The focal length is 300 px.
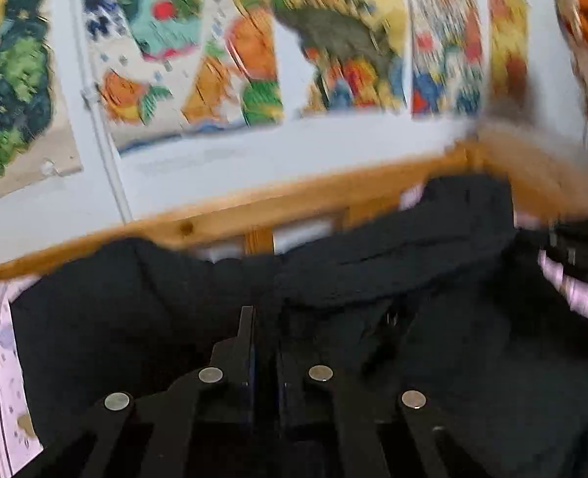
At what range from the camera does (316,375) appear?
0.078m

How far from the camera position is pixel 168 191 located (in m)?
0.436

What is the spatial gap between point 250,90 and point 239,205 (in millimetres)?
173

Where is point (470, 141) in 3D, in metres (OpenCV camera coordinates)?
(0.415, -0.221, 0.587)

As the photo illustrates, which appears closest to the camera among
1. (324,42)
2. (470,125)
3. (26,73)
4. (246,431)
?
(246,431)

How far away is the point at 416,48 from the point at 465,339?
52.3cm

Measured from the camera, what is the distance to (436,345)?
0.190 meters

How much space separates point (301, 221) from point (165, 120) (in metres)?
0.274

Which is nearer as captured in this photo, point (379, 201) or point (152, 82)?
point (152, 82)

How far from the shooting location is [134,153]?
0.381 metres

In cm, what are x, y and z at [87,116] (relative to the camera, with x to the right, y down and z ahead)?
(-28.0, -17.2, 32.0)

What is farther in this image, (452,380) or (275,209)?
(275,209)

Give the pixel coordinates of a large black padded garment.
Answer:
(389,250)

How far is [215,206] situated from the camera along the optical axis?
1.388 feet

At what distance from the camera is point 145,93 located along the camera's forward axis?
0.342m

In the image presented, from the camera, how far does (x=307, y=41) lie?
0.391 metres

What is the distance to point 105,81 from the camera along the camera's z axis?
30.6cm

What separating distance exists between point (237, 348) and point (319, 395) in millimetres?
31
